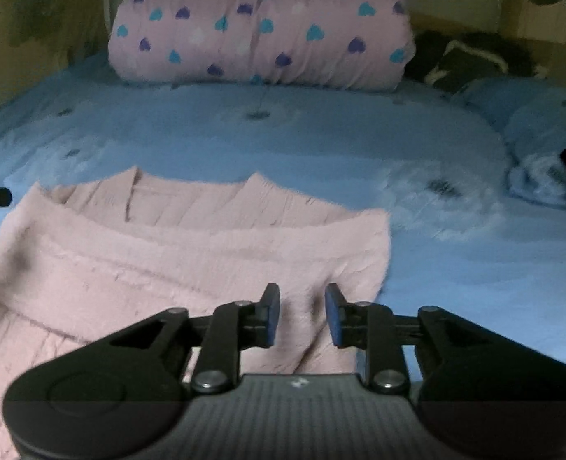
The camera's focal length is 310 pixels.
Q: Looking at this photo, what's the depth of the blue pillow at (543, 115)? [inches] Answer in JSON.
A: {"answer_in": 18.0}
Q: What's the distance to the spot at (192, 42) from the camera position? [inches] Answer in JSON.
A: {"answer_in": 26.0}
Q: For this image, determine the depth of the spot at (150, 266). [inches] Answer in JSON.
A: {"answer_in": 8.8}
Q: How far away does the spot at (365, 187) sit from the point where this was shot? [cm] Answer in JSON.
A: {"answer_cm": 35.0}
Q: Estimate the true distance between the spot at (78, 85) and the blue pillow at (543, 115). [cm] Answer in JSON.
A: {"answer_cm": 151.0}
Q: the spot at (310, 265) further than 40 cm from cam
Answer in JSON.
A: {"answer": false}
